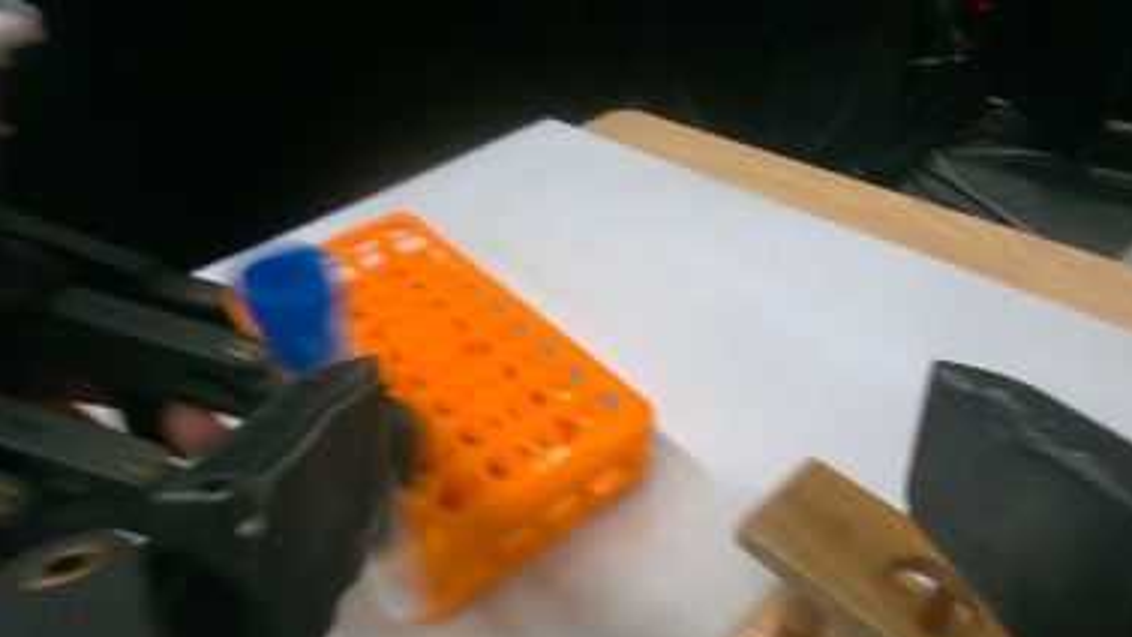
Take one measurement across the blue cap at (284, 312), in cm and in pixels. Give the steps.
Actual span ≈ 1.8 cm
Opposite edges: (257, 320), (332, 300)
Span in pixels = √((332 − 257)² + (320 − 300)²) = 78 px
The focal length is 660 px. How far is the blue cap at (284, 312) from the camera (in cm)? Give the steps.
Distance = focal length × actual span / span in pixels = 660 × 1.8 / 78 = 15.2 cm
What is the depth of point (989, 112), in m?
1.883
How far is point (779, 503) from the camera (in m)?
0.183
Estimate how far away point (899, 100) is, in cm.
150.9
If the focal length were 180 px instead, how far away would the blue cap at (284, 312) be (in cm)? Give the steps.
Distance = focal length × actual span / span in pixels = 180 × 1.8 / 78 = 4.2 cm
